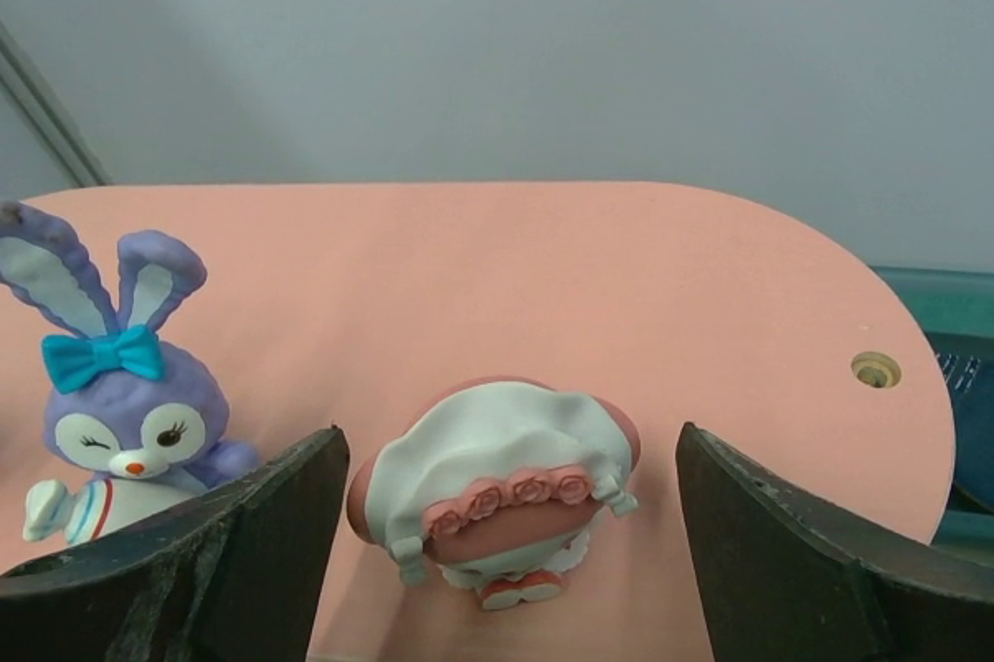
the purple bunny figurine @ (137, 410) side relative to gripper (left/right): Left
